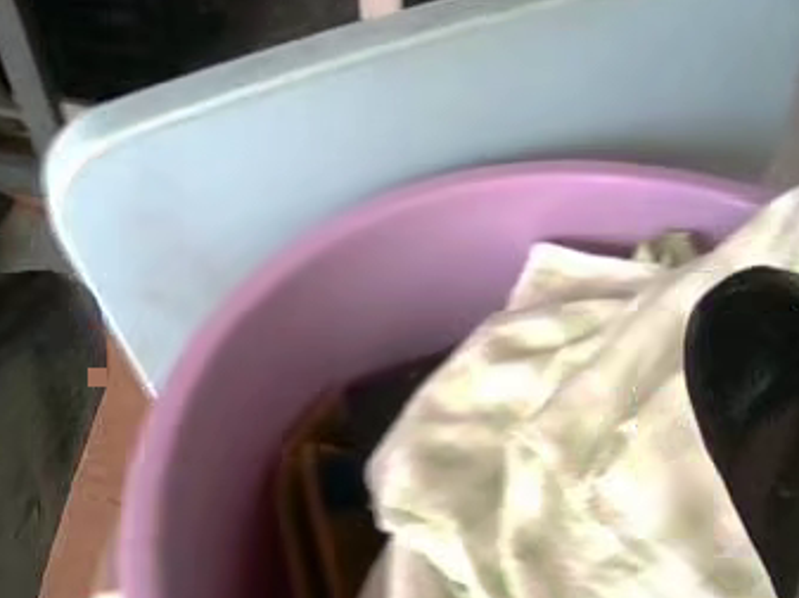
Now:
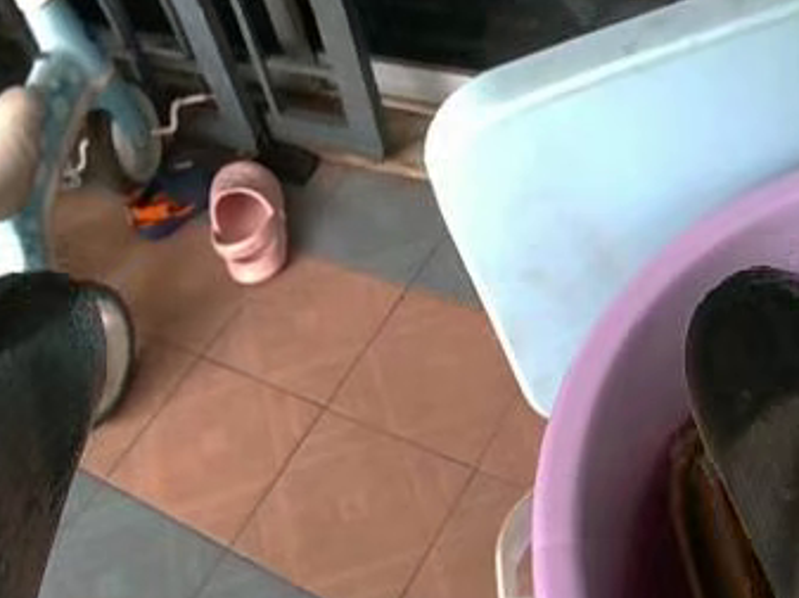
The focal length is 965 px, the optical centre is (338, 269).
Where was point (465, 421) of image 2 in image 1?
hidden
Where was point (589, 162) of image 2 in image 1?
[194, 189]
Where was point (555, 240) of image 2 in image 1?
[171, 262]
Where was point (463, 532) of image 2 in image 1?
hidden
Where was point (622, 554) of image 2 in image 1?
[223, 546]
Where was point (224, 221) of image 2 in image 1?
out of view
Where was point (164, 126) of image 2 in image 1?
out of view
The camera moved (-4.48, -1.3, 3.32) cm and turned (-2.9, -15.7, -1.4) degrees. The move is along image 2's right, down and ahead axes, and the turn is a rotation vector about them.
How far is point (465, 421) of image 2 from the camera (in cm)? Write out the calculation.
In image 1: hidden, so can't triangulate
Depth: about 101.3 cm
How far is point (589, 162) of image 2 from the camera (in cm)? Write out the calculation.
In image 1: (194, 189)
Lens distortion: small
Without the rotation = (194, 189) rotated by (2.9, 15.7, 1.4) degrees = (463, 139)
Shift in x = 463 - 589 = -126 px
Pixels from centre = 463 - 338 = 125 px
Depth = (focal length * move right - pixels from centre * move ahead) / shift = (965 * (-4.48) - 125 * 3.32) / (-126) = (-4323.2 - 415) / (-126) = -4738.2 / (-126) = 37.6 cm
